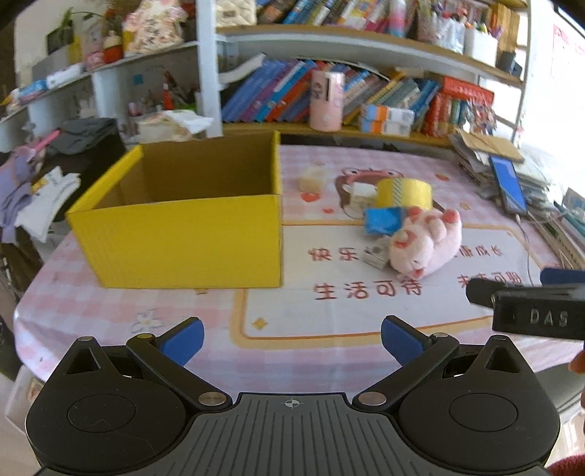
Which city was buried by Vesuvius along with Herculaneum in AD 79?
Pompeii

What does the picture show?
A black gripper faces a table with a patterned cloth, an open yellow box and a few small objects, with cluttered shelves behind.

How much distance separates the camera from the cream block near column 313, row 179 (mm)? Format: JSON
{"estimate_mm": 468}

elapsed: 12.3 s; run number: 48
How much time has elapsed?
12.3 s

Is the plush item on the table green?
No, it's pink.

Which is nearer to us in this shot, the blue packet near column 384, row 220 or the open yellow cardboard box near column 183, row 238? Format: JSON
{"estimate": "open yellow cardboard box"}

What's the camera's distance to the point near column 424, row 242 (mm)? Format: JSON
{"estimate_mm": 289}

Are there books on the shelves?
Yes, there are books on the shelves.

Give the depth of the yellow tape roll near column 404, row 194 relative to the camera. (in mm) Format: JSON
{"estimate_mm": 357}

